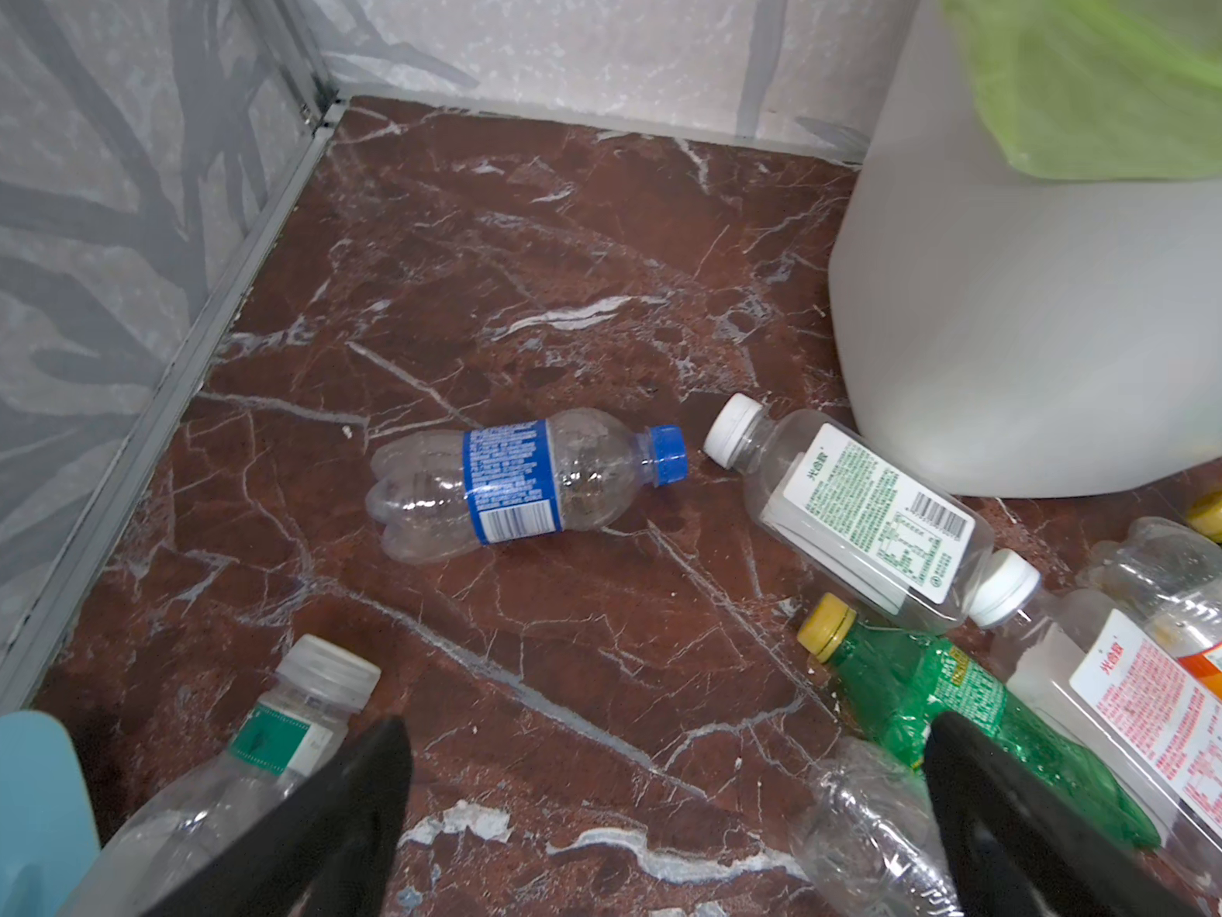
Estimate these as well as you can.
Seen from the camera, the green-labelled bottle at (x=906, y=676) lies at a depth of 0.253 meters.
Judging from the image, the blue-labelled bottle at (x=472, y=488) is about 0.157 meters long.
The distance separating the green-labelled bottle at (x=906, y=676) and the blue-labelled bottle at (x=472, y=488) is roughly 0.225 meters.
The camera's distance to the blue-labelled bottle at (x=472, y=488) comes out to 0.249 meters.
